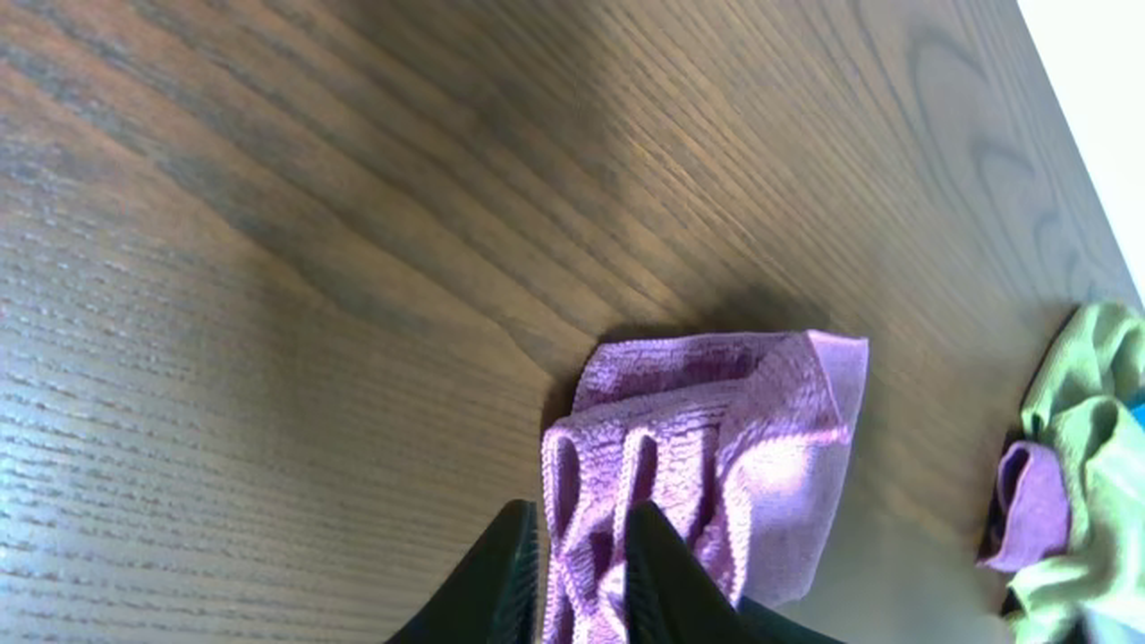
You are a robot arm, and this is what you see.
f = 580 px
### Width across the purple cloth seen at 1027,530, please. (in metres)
Looks like 0.058 metres.

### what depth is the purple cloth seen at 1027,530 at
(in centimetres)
Depth: 45.9 centimetres.

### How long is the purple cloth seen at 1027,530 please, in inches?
I make the purple cloth seen at 1027,530 about 4.0 inches.

